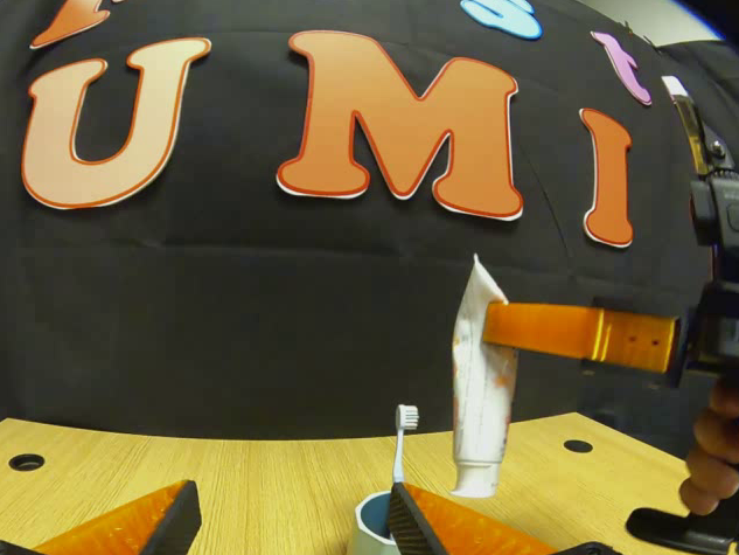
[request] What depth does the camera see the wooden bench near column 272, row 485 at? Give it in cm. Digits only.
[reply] 40.5
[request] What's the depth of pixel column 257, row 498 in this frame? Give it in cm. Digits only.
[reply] 37.0
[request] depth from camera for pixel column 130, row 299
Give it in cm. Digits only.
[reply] 45.4
